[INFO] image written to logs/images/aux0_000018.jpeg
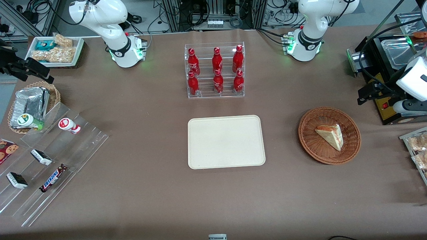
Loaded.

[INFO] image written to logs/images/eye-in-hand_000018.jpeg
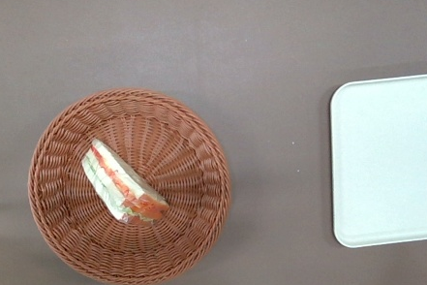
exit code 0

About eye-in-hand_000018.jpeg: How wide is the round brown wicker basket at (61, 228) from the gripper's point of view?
0.292 m

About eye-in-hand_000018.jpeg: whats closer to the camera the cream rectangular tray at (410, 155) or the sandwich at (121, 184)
The sandwich

